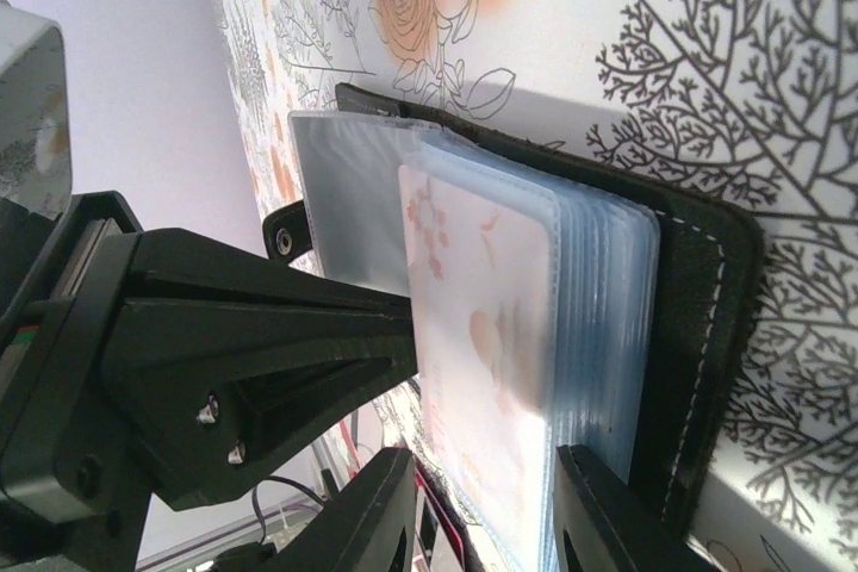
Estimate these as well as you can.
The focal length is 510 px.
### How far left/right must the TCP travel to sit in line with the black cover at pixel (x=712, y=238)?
My estimate is 2.8 cm to the right.

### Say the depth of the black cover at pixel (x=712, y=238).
6.5 cm or so.

